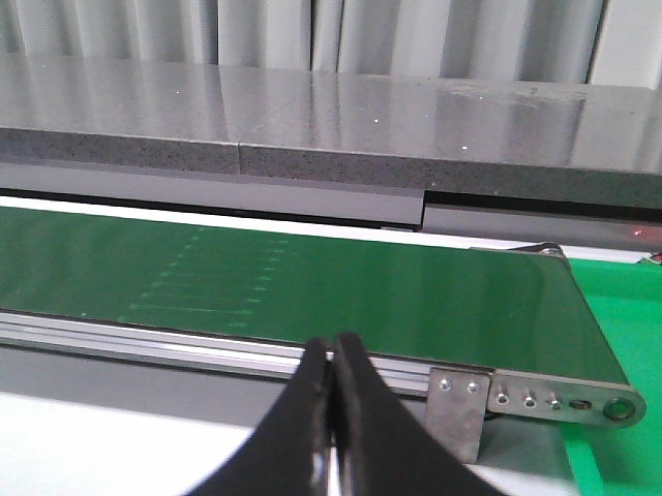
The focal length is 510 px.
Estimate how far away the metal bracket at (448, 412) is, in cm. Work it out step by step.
Physical size ≈ 3.3 cm
Opposite edges: (426, 409), (483, 418)
Size in the image = sqrt((483 - 426)^2 + (418 - 409)^2) = 58 px
Distance = focal length * physical size / size in the image = 510 * 3.3 / 58 = 29.0 cm
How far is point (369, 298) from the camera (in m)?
0.35
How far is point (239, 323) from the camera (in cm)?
32.3
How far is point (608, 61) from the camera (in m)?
1.06
